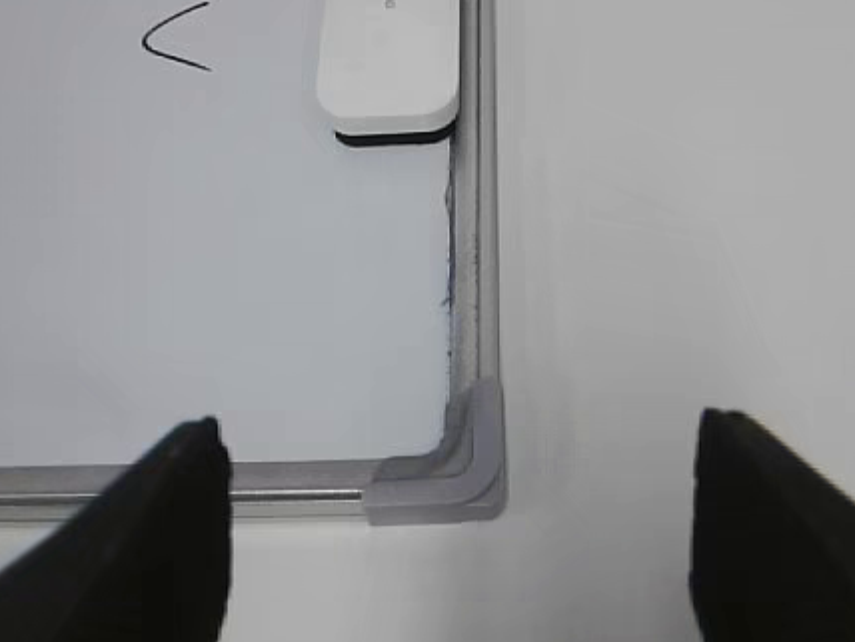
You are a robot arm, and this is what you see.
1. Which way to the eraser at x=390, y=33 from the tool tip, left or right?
Left.
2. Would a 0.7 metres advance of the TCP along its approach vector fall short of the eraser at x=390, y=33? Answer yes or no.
No.
